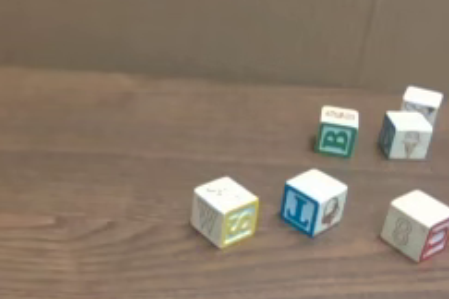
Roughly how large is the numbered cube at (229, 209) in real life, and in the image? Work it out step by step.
Physical size ≈ 4.5 cm
Opposite edges: (192, 224), (256, 199)
Apparent size = √((256 - 192)² + (224 - 199)²) = 69 px
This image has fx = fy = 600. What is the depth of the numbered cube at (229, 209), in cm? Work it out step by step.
Distance = focal length × physical size / apparent size = 600 × 4.5 / 69 = 39.1 cm
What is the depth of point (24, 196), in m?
0.423
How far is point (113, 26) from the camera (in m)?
0.620
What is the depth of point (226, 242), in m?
0.385
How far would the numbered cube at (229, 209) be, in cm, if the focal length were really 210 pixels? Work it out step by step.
Distance = focal length × physical size / apparent size = 210 × 4.5 / 69 = 13.7 cm
